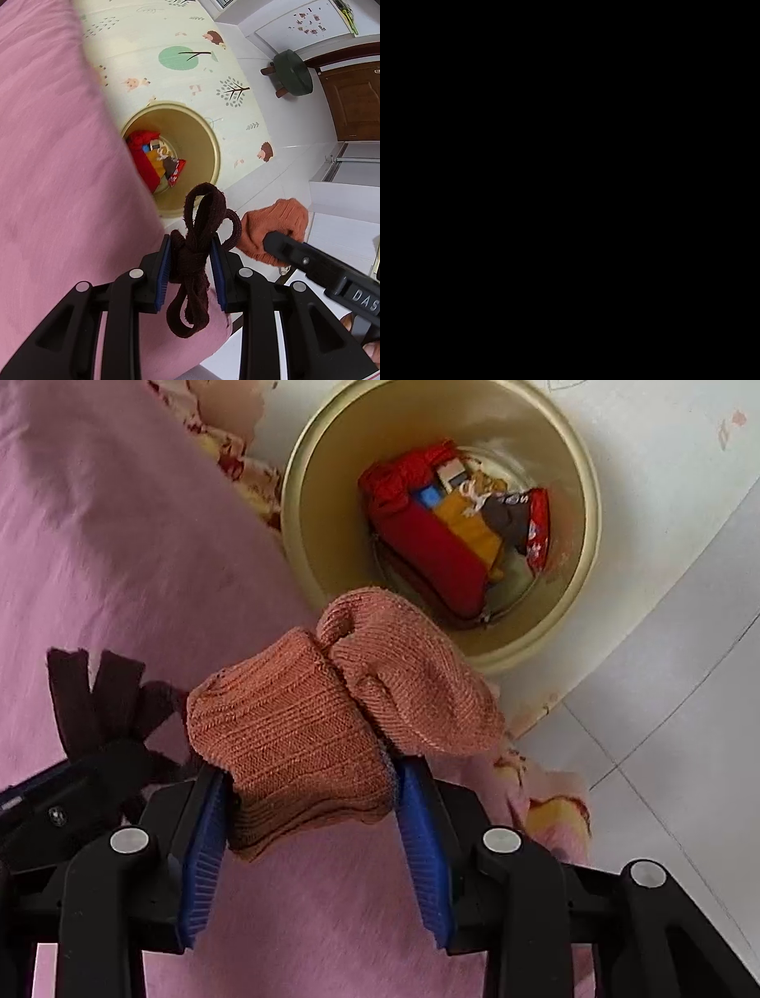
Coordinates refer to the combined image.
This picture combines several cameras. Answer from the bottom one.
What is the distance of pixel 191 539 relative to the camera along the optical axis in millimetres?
290

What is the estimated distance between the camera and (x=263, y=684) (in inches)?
4.24

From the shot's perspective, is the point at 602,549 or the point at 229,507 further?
the point at 602,549

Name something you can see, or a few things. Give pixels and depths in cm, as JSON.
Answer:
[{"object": "yellow bin", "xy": [582, 495], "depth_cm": 38.2}]

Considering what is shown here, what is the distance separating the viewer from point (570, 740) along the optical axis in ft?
2.267

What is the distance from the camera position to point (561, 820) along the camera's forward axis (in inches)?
16.27

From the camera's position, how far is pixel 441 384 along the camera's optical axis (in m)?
0.416

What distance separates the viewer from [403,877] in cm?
23.8

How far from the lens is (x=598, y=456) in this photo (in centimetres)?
59.1

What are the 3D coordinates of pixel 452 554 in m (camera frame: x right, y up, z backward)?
(0.089, 0.156, -0.581)

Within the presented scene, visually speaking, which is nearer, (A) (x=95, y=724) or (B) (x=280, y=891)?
(A) (x=95, y=724)

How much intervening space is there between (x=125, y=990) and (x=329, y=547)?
0.488 m

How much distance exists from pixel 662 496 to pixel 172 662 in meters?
0.655

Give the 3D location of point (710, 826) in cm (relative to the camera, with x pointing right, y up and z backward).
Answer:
(53.8, -23.8, -67.1)

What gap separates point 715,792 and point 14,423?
94.6cm

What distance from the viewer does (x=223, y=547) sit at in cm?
31.9

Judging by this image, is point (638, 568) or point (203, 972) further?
point (638, 568)

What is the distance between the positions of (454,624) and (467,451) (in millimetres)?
228
